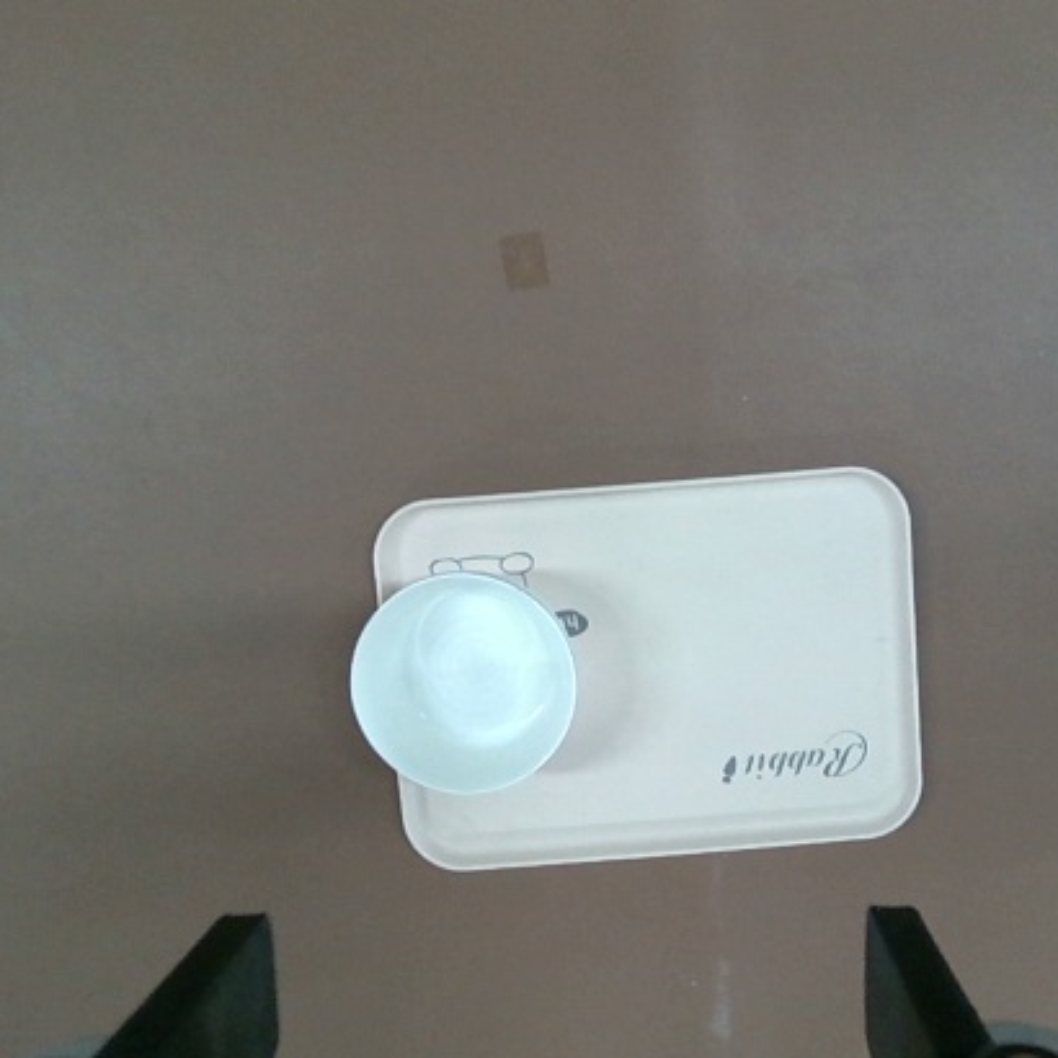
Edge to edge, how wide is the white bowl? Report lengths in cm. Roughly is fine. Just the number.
12
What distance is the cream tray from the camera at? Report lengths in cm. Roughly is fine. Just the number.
58
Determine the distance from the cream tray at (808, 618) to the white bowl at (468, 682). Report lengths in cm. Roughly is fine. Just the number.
20
